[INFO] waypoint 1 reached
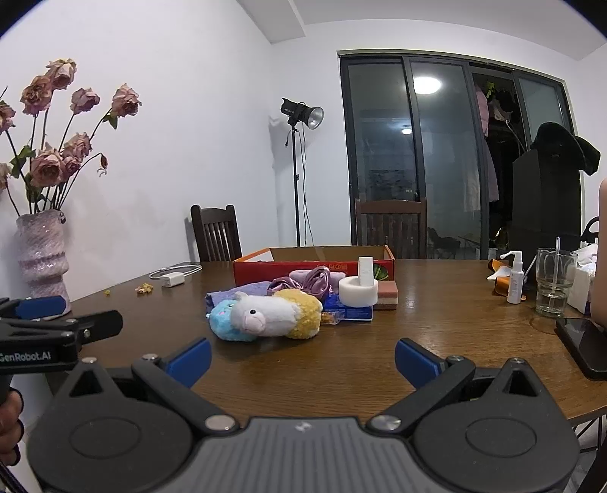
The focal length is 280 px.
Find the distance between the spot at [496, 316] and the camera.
Depth: 37.4 cm.
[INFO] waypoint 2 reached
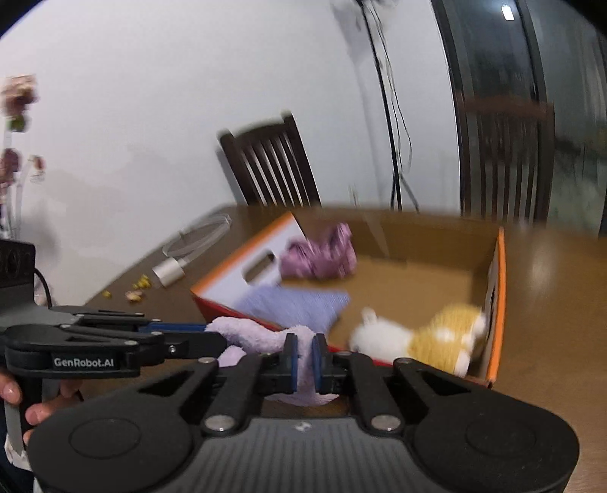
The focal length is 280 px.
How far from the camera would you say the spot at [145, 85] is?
I'd estimate 56.9 cm.
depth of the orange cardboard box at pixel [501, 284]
About 21.4 cm from the camera.
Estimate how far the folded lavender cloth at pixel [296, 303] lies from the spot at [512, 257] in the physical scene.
~32.7 cm
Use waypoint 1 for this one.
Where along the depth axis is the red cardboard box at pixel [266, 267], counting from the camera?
The depth is 56.0 cm.
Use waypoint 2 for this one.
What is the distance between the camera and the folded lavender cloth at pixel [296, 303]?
About 31.5 cm.
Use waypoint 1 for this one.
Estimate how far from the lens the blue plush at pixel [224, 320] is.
Estimated at 35.9 cm.
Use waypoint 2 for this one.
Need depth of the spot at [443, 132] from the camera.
The camera is 141.7 cm from the spot at [443, 132].
